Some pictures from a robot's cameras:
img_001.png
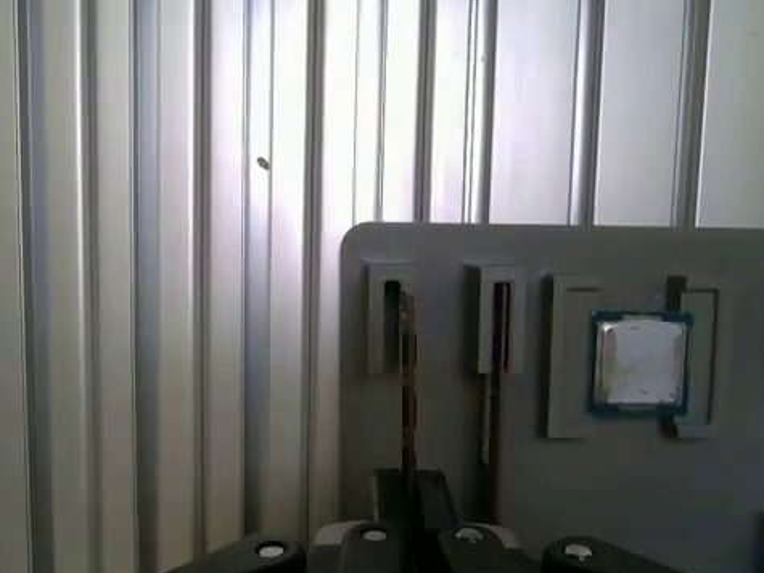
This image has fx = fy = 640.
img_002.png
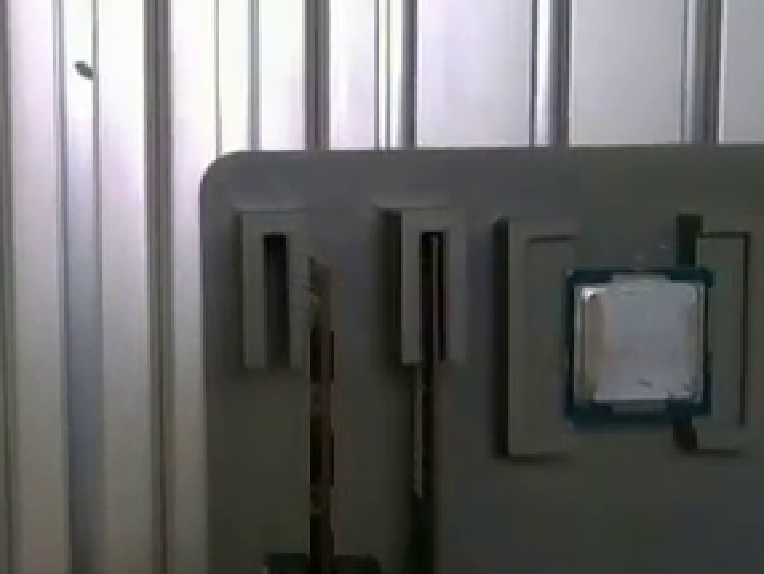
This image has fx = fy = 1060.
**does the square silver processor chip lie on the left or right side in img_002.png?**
Right.

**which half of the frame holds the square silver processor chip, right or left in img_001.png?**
Right.

